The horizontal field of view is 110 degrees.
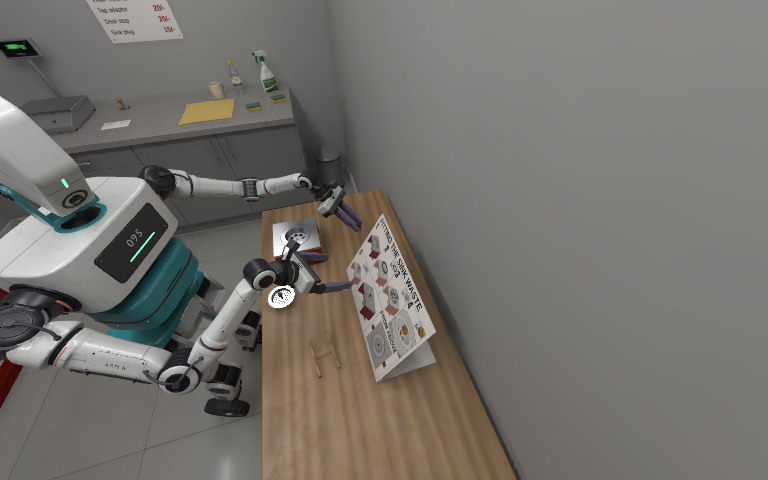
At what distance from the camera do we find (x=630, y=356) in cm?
34.1

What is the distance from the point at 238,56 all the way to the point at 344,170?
4.204 ft

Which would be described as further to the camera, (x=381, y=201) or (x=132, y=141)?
(x=132, y=141)

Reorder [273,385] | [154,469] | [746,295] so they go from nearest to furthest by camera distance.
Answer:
[746,295] → [273,385] → [154,469]

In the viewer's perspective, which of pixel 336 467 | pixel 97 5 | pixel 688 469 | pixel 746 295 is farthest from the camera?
pixel 97 5

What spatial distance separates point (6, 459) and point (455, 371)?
2.280 meters

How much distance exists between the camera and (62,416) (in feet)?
4.852

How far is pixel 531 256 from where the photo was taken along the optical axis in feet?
1.555

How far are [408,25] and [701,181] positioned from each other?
76.4 cm

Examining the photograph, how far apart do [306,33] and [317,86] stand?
14.24 inches

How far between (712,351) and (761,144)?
190mm

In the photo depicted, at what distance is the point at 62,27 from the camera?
164.7 centimetres

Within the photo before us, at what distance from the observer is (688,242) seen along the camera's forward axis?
0.260 m

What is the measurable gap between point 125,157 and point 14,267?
5.247 ft

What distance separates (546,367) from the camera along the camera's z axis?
1.640 ft

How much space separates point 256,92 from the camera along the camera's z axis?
6.829ft

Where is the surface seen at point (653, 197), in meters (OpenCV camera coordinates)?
(0.277, -0.044, 0.280)

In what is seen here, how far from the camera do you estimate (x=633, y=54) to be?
0.886 ft

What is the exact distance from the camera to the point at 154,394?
1.546 metres

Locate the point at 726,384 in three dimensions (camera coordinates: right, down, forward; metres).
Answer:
(0.323, 0.136, 0.256)

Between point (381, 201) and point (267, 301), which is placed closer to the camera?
point (267, 301)

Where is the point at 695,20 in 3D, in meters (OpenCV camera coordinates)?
(0.257, -0.181, 0.224)

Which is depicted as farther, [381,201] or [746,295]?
[381,201]
